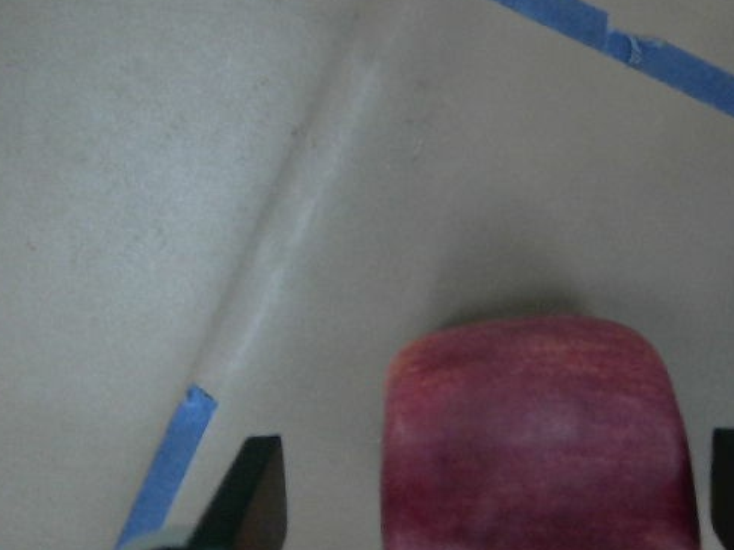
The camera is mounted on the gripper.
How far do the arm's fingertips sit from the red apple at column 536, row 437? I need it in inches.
1.1 inches
